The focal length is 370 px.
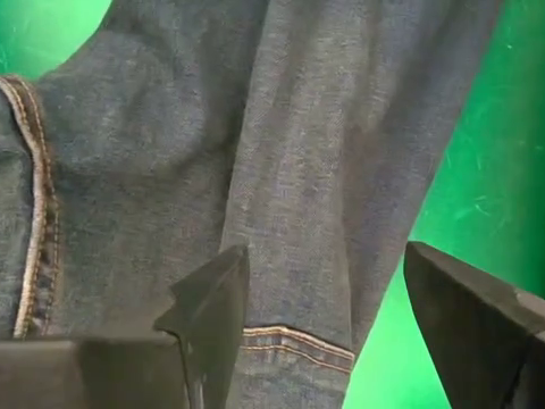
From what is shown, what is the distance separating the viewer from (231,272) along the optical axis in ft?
0.274

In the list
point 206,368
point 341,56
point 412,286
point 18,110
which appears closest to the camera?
point 206,368

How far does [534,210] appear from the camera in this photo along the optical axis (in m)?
0.258

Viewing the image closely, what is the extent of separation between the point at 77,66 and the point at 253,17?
9.3 centimetres

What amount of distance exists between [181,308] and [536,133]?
0.945 ft

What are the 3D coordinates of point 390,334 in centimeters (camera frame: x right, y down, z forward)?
(7.7, 8.6, 24.0)

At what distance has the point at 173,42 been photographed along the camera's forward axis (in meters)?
0.179

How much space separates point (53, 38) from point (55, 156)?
82 millimetres

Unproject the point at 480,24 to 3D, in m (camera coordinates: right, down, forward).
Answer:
(0.133, -0.115, 0.228)

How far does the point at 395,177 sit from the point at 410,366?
0.422 feet

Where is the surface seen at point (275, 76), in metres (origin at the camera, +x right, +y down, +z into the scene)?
(0.002, -0.064, 0.187)

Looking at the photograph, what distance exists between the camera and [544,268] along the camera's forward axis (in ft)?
0.856

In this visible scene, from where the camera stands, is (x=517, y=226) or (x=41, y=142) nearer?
(x=41, y=142)

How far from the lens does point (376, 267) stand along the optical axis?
218 mm

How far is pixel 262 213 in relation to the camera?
7.29 inches

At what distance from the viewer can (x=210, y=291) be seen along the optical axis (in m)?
0.074

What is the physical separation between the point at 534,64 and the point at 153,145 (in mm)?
264

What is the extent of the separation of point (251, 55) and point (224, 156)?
57mm

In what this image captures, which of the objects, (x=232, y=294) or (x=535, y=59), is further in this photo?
(x=535, y=59)

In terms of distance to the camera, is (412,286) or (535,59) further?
(535,59)

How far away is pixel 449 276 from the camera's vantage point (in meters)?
0.079

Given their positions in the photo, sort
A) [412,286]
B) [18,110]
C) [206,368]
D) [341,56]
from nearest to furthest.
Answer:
[206,368] → [412,286] → [18,110] → [341,56]

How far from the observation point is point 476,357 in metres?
0.070
